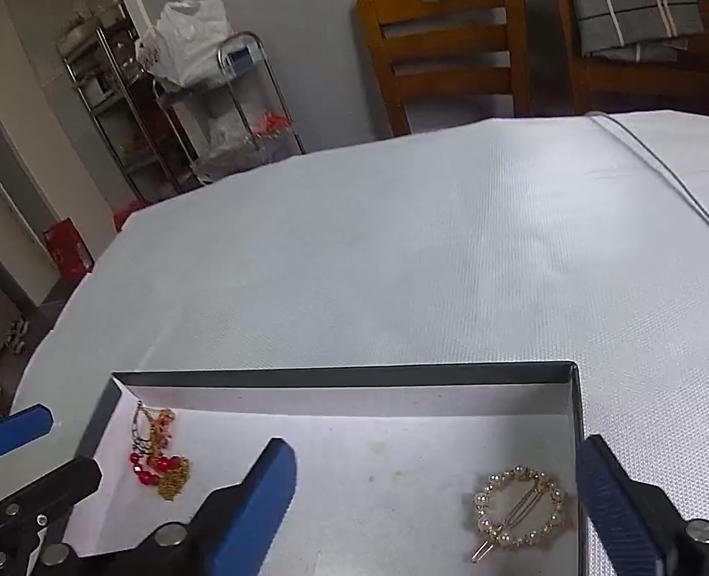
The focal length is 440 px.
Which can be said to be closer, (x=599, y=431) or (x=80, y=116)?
(x=599, y=431)

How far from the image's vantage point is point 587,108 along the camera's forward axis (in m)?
0.858

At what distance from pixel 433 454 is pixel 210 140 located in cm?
111.3

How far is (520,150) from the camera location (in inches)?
14.72

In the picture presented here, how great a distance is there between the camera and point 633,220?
10.38 inches

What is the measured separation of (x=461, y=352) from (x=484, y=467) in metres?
0.073

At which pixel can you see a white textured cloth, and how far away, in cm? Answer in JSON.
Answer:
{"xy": [509, 235], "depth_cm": 29.4}

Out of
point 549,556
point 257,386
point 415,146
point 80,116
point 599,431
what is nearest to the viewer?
point 549,556

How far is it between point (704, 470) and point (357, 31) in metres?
1.197

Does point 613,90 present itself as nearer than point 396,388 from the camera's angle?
No

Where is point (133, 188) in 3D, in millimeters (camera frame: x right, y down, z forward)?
(-1338, -611, 2376)

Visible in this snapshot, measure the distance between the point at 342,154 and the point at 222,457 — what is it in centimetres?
35.4

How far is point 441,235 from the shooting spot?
1.049ft

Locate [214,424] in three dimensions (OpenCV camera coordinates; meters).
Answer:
(-0.091, 0.083, 0.261)

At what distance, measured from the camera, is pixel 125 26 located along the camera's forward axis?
1875mm

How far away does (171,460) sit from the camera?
0.241 m

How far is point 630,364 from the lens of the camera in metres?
0.192

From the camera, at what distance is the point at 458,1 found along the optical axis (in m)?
0.865
